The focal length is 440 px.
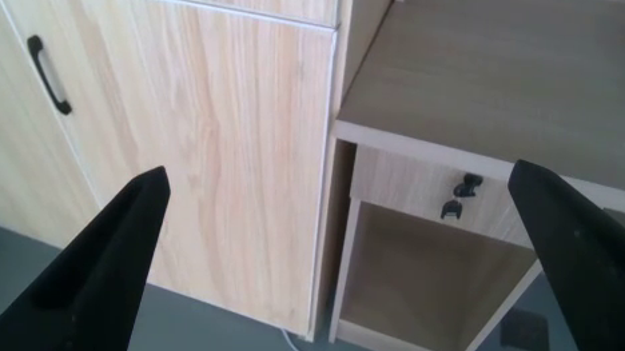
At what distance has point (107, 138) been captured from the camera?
2.363 feet

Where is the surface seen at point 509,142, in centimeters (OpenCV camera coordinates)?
(22.5, -3.7, 51.7)

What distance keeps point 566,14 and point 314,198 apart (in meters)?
0.50

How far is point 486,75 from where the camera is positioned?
0.60m

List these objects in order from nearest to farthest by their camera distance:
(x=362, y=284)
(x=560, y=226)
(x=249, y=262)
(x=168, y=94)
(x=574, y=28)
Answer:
(x=560, y=226) → (x=168, y=94) → (x=574, y=28) → (x=249, y=262) → (x=362, y=284)

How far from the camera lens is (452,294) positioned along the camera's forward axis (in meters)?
1.01

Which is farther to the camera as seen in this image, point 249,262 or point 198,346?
point 198,346

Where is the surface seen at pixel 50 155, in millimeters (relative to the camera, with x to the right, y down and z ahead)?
(-510, -38, 837)

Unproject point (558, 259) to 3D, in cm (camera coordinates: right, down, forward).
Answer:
(5.9, 2.1, 10.8)

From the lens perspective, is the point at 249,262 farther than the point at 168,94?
Yes

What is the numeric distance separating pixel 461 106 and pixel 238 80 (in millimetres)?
276

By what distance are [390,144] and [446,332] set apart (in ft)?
1.99

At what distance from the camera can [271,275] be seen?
2.781 ft

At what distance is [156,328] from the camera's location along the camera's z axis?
1071 mm

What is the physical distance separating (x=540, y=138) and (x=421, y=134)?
138 millimetres

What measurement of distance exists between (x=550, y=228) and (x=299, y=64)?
0.42m

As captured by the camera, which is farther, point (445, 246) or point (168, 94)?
point (445, 246)

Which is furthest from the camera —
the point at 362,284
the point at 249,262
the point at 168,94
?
the point at 362,284

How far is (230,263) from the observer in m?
0.87

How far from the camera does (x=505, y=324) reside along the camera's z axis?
1.11m

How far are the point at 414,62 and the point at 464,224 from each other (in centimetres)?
23.2

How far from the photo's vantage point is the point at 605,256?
0.299ft

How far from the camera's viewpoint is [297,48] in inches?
19.09
